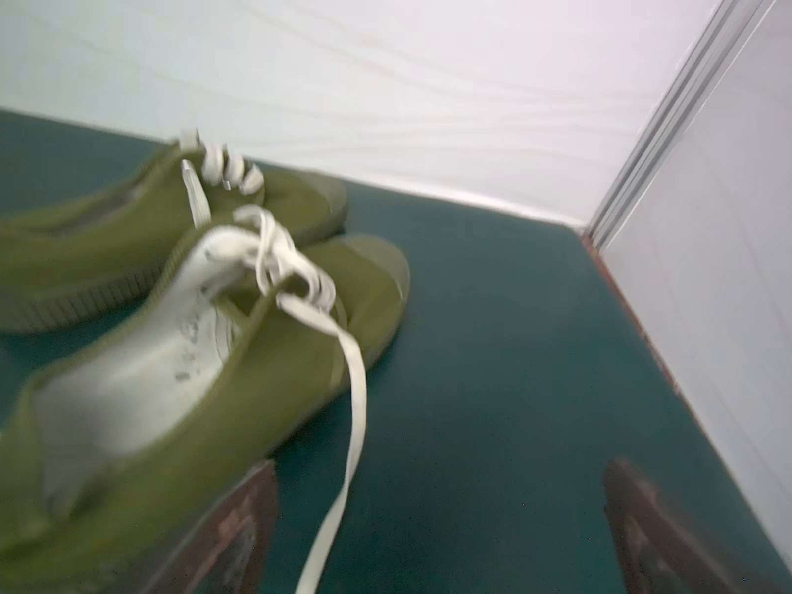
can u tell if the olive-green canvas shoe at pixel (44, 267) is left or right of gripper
Going by the photo, left.
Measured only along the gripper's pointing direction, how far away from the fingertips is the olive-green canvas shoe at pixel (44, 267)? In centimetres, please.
About 12.7 cm along the axis.
